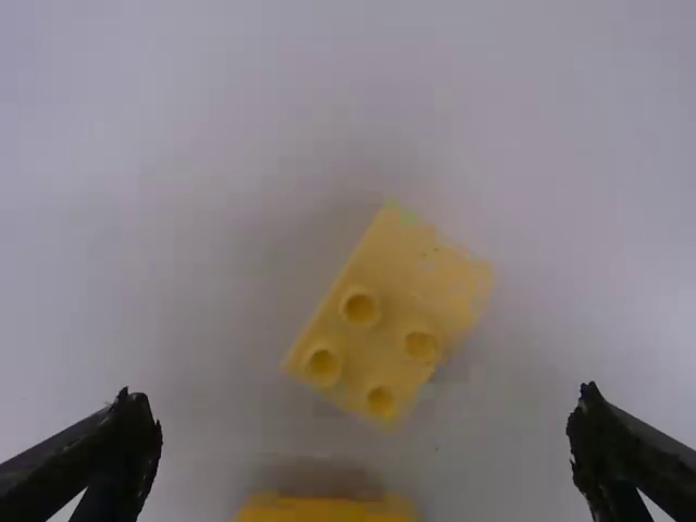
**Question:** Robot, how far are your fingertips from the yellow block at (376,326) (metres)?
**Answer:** 0.021 m from the fingertips.

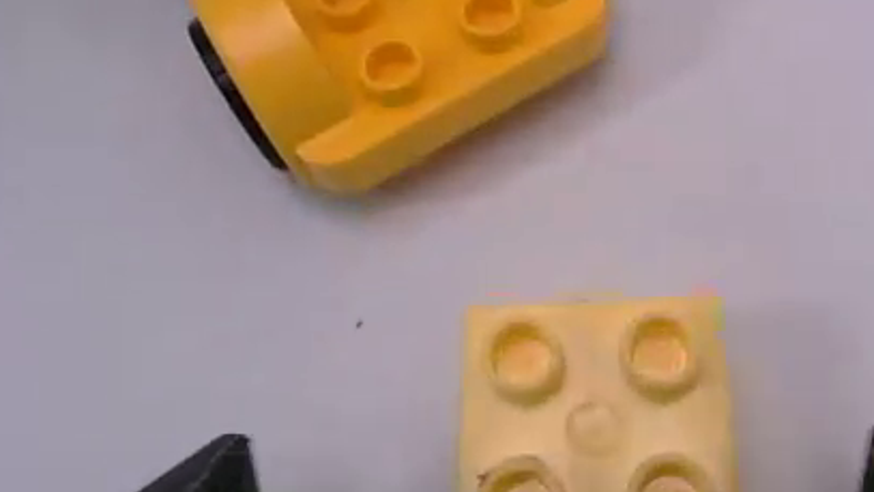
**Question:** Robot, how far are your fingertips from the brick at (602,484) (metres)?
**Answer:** 0.006 m from the fingertips.

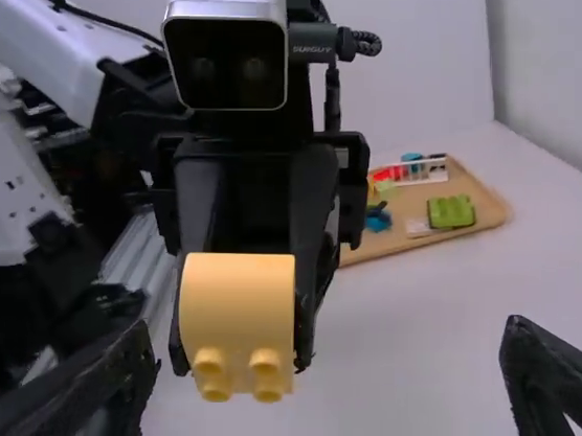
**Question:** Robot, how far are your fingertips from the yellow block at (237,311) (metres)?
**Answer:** 0.031 m from the fingertips.

